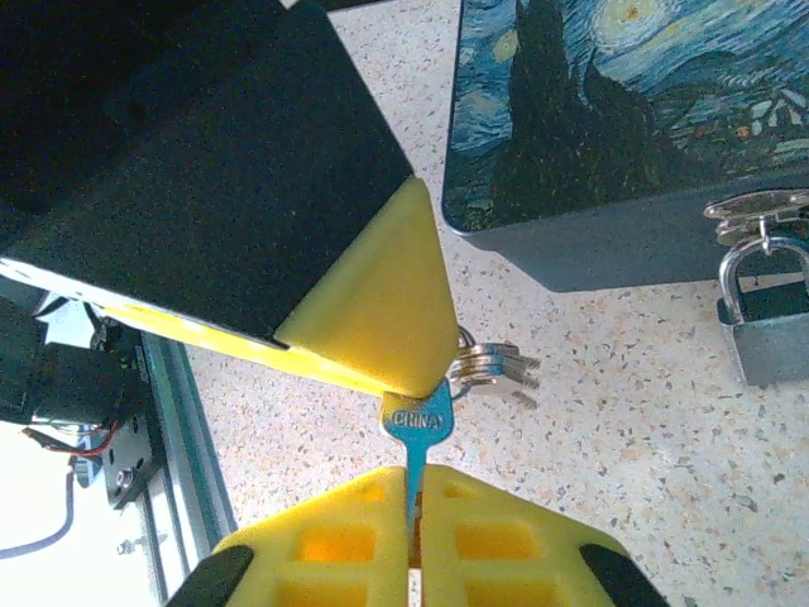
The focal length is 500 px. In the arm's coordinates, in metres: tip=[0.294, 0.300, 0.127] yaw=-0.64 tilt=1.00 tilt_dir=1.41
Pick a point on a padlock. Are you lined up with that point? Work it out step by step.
Padlock: pixel (765, 321)
Where the gripper would land if lowered straight down: (600, 497)
Offset right in the picture ~ 0.062 m
Offset up in the picture ~ 0.045 m
Picture right, in the arm's axes = (cos(yaw), sin(yaw)) = (cos(-0.64), sin(-0.64)) = (0.802, -0.597)
Picture up, in the arm's axes = (-sin(yaw), cos(yaw)) = (0.597, 0.802)
Move = offset right * picture right + offset up * picture up = 0.062 * (0.802, -0.597) + 0.045 * (0.597, 0.802) = (0.077, -0.001) m
Goal = tip + move = (0.294, 0.300) + (0.077, -0.001) = (0.371, 0.299) m
Length of the move = sqrt(0.077**2 + (-0.001)**2) = 0.077 m
Lined up (within 0.02 m)? 0.077 >= 0.02, so no
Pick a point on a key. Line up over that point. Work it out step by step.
Key: pixel (420, 424)
Where the gripper would land if lowered straight down: (600, 497)
Offset right in the picture ~ 0.002 m
Offset up in the picture ~ 0.012 m
Picture right, in the arm's axes = (cos(yaw), sin(yaw)) = (cos(-0.64), sin(-0.64)) = (0.802, -0.597)
Picture up, in the arm's axes = (-sin(yaw), cos(yaw)) = (0.597, 0.802)
Move = offset right * picture right + offset up * picture up = 0.002 * (0.802, -0.597) + 0.012 * (0.597, 0.802) = (0.009, 0.008) m
Goal = tip + move = (0.294, 0.300) + (0.009, 0.008) = (0.303, 0.308) m
Length of the move = sqrt(0.009**2 + 0.008**2) = 0.012 m
Lined up to begin with (within 0.02 m)? 0.012 < 0.02, so yes
